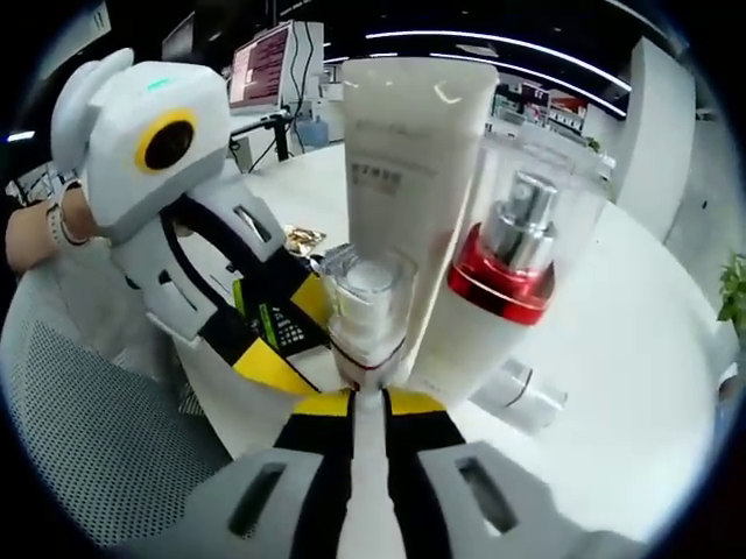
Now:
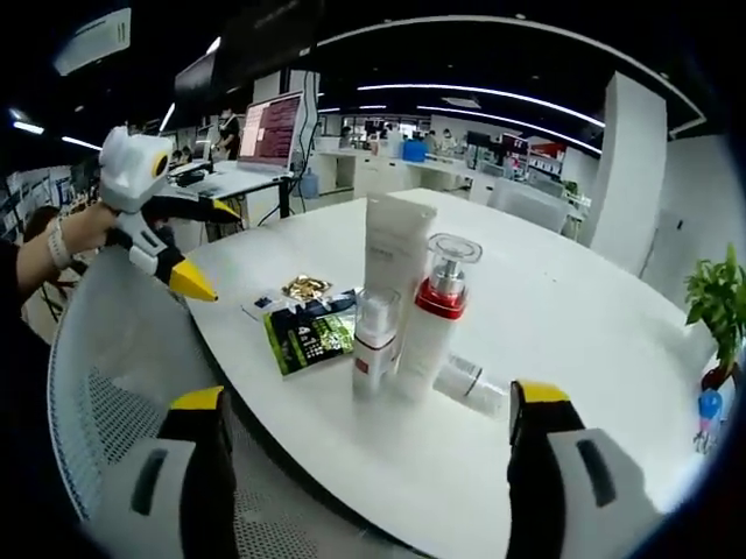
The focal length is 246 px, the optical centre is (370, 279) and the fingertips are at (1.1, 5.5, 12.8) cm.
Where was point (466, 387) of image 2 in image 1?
[510, 396]
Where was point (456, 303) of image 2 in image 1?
[535, 291]
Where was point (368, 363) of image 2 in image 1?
[359, 383]
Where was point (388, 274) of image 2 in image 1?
[391, 217]
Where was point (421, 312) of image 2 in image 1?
[458, 302]
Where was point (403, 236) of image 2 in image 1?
[424, 133]
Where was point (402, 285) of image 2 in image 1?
[420, 243]
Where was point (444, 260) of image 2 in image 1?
[524, 185]
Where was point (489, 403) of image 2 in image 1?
[535, 420]
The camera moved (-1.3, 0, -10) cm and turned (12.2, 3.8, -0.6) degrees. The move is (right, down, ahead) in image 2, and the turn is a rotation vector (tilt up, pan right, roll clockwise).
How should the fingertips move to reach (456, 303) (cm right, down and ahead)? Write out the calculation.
Same point in image 1: (535, 291)
Lens distortion: too large to triangulate
Estimated depth ~ 16.5 cm
Right of the camera ~ 6.0 cm
Down from the camera ~ 1.7 cm
Offset = (right, down, depth) - fingertips = (6.0, 1.7, 16.5) - (1.1, 5.5, 12.8) = (4.9, -3.8, 3.7) cm
Between the fingers? no
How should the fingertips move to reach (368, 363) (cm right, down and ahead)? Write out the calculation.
Same point in image 1: (359, 383)
Lens distortion: small
Without the rotation = (359, 383) rotated by (-12.2, -3.8, 0.6) degrees = (339, 453)
Parallax in y = 453 - 363 = 90 px
Pixels from centre = 453 - 279 = 174 px
Depth = (focal length * move down - pixels from centre * move ahead) / parallax = (246 * 0 - 174 * (-10)) / 90 = (0 - (-1740)) / 90 = 1740 / 90 = 19.3 cm
Right of the camera ~ -0.1 cm
Down from the camera ~ 6.9 cm
Offset = (right, down, depth) - fingertips = (-0.1, 6.9, 19.3) - (1.1, 5.5, 12.8) = (-1.2, 1.4, 6.5) cm
Between the fingers? no
